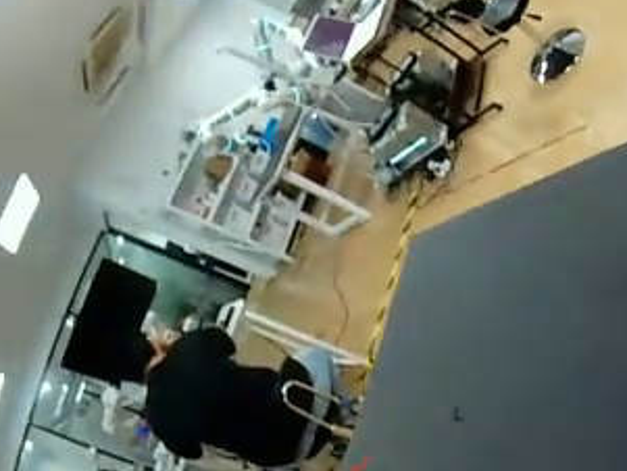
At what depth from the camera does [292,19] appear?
5420mm

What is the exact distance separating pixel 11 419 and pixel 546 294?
20.694ft

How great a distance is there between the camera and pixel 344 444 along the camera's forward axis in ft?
5.744

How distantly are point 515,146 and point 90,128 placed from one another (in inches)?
154.19

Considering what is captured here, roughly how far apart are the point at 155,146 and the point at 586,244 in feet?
16.436

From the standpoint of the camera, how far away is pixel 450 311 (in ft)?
1.582

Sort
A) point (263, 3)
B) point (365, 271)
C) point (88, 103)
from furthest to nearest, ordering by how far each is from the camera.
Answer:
point (263, 3) → point (88, 103) → point (365, 271)

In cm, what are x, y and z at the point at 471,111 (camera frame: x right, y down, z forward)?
(89.3, -74.7, 234.7)

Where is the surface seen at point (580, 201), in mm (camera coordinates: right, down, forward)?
(255, -49, 369)

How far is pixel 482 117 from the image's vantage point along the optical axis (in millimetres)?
2294

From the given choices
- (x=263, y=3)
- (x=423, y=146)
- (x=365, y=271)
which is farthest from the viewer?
(x=263, y=3)

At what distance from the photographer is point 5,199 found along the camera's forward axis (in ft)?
9.331

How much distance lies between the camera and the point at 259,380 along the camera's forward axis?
1490 millimetres

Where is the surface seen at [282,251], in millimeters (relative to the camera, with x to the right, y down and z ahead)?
(-337, 168, 4763)

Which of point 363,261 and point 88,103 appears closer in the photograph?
point 363,261

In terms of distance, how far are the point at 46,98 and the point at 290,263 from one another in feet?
9.682

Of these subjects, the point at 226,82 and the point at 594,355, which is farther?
the point at 226,82

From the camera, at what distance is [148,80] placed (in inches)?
193.03

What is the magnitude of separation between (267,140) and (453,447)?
3141 millimetres

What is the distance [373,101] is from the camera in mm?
2736

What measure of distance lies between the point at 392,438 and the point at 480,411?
137 mm

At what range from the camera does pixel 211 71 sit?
5160 millimetres

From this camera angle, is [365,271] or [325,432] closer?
[325,432]
